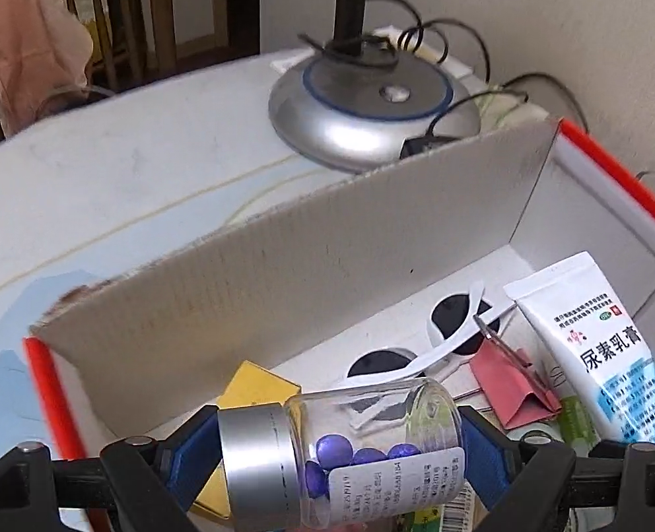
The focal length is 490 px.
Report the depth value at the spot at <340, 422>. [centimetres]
12.7
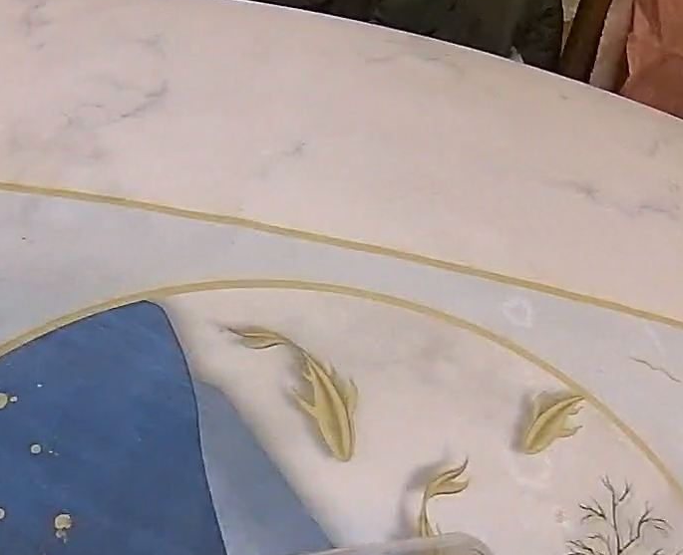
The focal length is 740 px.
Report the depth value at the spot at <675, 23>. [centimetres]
87.3
